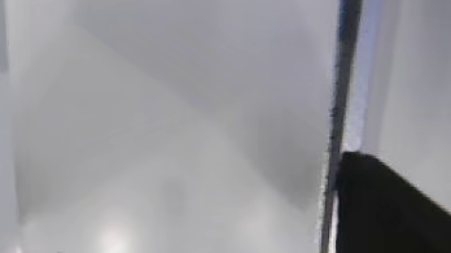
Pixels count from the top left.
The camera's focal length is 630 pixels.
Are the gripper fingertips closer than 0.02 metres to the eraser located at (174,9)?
No
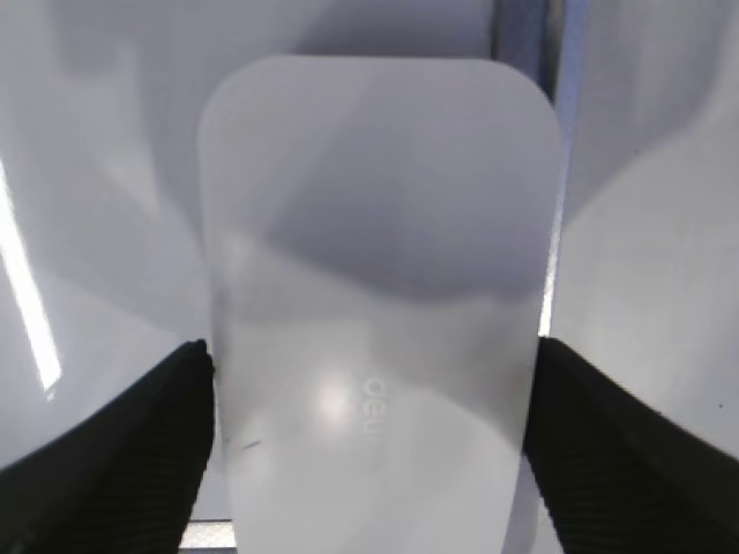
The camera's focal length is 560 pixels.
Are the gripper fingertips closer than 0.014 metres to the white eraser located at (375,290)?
No
